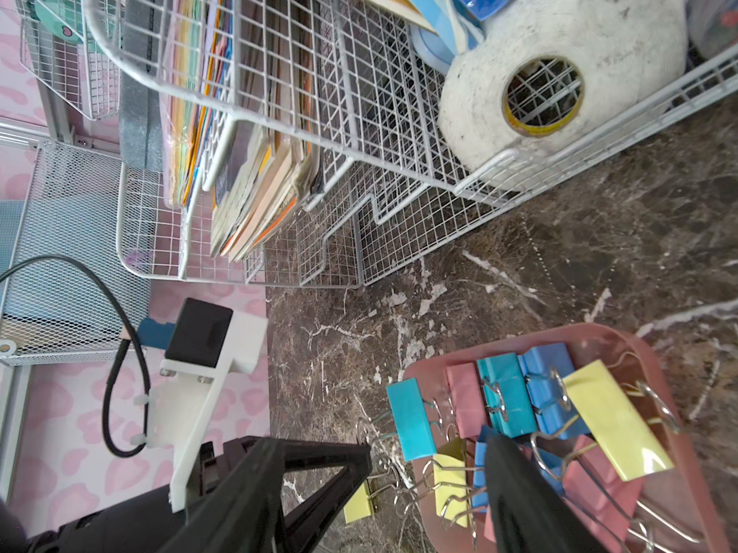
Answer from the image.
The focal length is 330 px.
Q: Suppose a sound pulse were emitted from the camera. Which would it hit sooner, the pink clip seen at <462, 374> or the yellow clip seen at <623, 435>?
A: the yellow clip
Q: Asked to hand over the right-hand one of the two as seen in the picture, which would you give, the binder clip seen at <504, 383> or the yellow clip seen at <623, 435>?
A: the yellow clip
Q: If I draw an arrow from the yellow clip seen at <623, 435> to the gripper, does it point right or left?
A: left
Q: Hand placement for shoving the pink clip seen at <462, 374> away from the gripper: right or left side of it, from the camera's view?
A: left
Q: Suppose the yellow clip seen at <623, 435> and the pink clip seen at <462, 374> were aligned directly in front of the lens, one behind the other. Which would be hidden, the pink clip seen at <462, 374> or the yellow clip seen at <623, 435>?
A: the pink clip
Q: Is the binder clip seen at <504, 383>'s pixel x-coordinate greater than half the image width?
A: yes
